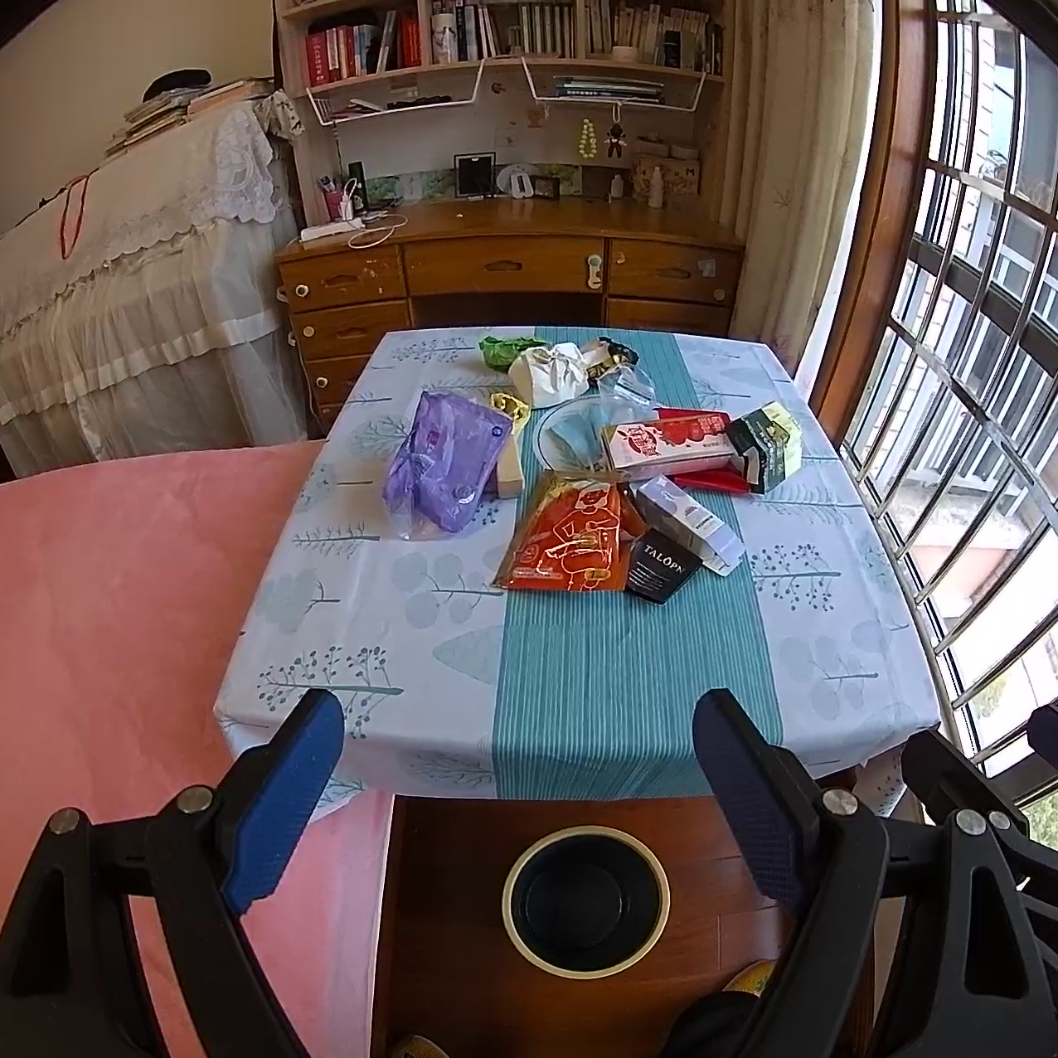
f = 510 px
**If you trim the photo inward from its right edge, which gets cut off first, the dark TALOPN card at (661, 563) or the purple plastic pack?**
The dark TALOPN card.

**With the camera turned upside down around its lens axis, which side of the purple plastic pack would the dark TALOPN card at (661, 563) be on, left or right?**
Left.

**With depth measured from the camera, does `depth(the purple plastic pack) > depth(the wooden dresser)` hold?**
No.

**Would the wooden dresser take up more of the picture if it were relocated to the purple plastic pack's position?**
Yes.

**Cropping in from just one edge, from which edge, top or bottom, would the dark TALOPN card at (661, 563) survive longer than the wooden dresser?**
Top.

